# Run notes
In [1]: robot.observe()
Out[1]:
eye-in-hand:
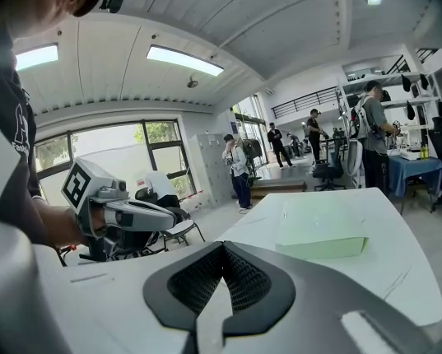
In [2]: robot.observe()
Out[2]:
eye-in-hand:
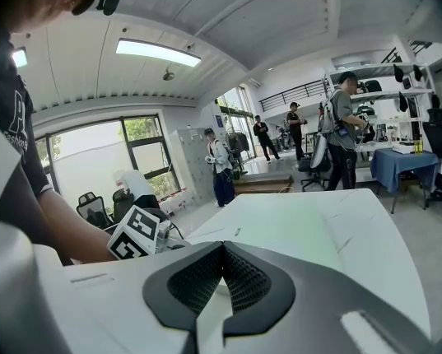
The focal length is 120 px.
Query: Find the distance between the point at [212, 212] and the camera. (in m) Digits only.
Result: 2.45
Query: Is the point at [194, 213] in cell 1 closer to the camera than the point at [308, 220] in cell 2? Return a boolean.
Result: false
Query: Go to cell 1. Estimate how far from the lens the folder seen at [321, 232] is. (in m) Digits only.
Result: 0.27
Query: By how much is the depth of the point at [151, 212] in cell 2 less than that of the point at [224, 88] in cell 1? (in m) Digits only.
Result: 1.33
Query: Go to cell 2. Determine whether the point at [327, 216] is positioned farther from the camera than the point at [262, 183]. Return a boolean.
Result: false
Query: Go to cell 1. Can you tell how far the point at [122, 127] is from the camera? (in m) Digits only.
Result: 2.41
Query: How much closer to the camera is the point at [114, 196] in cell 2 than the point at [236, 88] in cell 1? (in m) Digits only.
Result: 1.46
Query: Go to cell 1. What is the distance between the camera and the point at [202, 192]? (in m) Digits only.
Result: 3.16
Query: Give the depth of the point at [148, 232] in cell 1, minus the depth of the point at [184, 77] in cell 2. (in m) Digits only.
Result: -2.15
